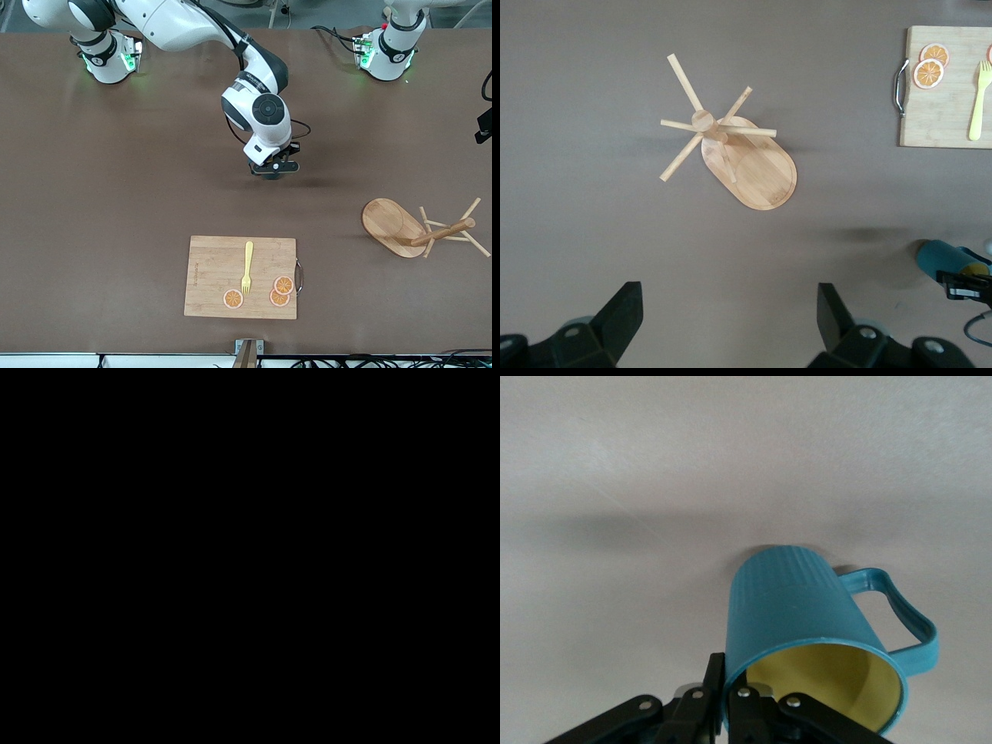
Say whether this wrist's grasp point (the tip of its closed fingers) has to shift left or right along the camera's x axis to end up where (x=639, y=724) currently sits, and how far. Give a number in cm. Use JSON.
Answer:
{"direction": "left", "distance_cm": 2.7}

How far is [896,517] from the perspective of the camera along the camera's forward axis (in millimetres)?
199

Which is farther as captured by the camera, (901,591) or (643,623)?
(643,623)

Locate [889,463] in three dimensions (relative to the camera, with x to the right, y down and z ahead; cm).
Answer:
(9.0, -6.2, 18.7)

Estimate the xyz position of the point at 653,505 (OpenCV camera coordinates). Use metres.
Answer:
(-0.067, -0.040, 0.212)

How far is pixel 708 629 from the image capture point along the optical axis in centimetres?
24.2

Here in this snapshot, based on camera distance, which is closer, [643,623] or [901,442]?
[901,442]

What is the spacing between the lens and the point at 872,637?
0.430ft

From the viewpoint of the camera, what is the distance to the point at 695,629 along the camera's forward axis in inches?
9.59

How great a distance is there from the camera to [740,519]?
207 millimetres

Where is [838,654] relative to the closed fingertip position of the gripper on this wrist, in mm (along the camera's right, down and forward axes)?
(68, 0, 26)

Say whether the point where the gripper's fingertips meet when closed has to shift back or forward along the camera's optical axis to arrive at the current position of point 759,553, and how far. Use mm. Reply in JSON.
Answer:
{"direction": "forward", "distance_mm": 46}

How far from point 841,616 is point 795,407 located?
0.130 meters

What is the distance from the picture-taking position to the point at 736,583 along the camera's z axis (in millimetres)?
199

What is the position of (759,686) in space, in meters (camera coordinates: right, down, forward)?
(0.005, 0.058, 0.136)

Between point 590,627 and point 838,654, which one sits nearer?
point 838,654

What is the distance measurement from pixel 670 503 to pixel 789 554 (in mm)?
91

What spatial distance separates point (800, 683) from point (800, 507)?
114mm

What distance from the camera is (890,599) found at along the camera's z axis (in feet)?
0.641

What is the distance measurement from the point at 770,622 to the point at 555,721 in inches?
11.83

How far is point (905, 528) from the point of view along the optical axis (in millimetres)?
200

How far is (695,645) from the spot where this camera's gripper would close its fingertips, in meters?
0.093

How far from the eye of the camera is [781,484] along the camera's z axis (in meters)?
0.197

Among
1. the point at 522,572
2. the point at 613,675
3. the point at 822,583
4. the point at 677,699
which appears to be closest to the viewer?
the point at 677,699

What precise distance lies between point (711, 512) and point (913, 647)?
146mm

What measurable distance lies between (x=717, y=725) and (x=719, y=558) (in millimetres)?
116

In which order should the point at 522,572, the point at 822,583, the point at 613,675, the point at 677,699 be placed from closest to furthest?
the point at 677,699 → the point at 822,583 → the point at 522,572 → the point at 613,675
